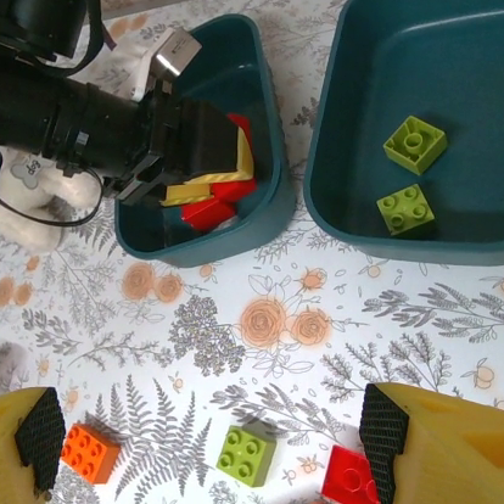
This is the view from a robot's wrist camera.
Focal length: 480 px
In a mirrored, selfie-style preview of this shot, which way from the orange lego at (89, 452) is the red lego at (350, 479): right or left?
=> Left.
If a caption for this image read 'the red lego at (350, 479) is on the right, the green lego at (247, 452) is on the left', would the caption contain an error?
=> No.
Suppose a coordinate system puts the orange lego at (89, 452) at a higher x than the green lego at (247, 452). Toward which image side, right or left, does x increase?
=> Left.
